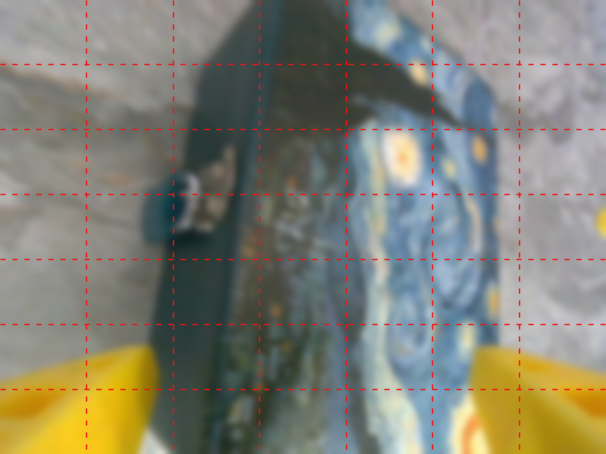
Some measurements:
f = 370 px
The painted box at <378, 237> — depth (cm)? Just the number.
12.2

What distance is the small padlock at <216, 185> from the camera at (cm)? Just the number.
10.9

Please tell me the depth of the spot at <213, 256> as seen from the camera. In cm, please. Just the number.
10.5

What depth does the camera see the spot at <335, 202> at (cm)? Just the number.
11.3

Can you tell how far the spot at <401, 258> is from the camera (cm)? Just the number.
12.8

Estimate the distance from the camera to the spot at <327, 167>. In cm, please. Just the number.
11.3

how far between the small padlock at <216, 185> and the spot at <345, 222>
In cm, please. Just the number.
4.0

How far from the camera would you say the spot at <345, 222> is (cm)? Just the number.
11.4

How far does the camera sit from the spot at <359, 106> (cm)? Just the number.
12.3

